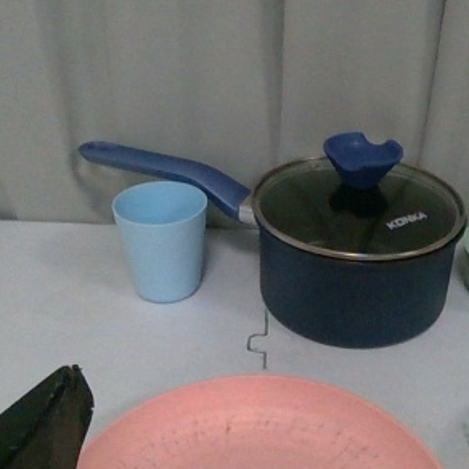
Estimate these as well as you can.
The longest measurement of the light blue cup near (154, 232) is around 10.3 cm.
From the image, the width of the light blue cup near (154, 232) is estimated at 6.5 cm.
